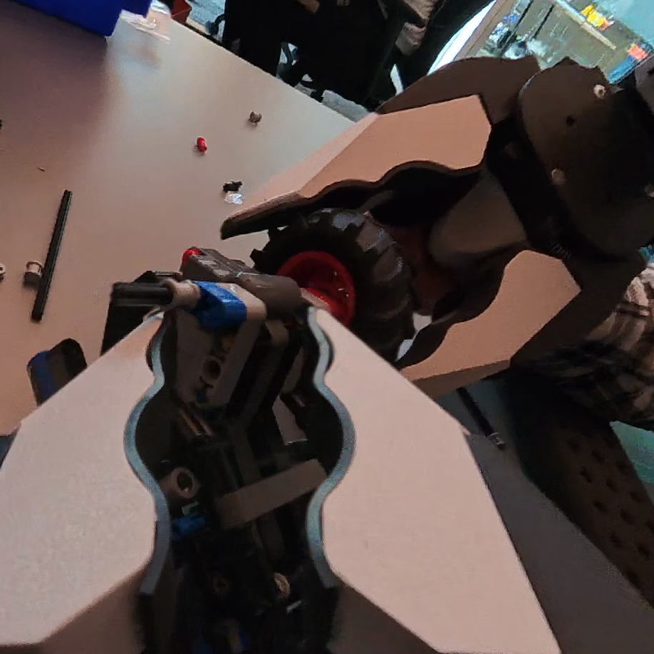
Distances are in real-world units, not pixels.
**The spot at (580,640) is how far from the spot at (595,268)? No need to be exact.**
~0.18m.

**For this image, is the spot at (580,640) less than 0.03m away from the camera? True or false?**
False.

**Let me check the distance from the spot at (107,127) to the spot at (158,333). No need to be exact.**
~0.30m.

**Checking: how far is the spot at (630,476) from the spot at (538,474)? No need to be exact.**
~0.08m.

